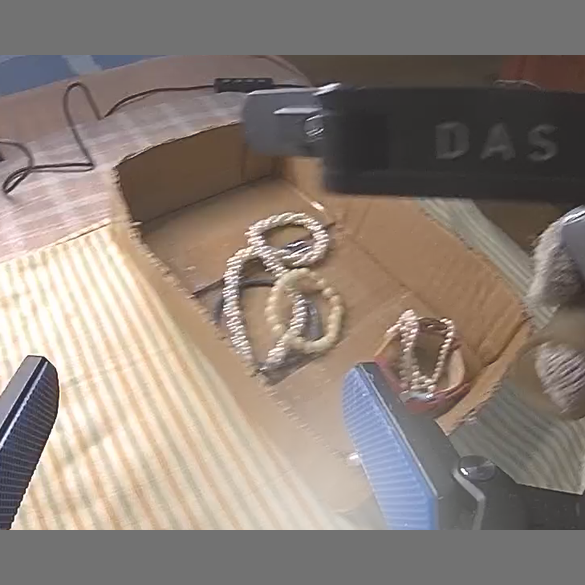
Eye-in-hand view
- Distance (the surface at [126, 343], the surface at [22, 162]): 229 mm
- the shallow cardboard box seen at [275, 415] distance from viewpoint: 239 mm
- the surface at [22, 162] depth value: 393 mm
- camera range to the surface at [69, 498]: 227 mm
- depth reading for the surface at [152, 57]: 592 mm
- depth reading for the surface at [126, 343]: 297 mm
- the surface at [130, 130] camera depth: 447 mm
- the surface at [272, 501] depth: 254 mm
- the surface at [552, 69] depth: 1350 mm
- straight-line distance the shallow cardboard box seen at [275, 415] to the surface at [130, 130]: 337 mm
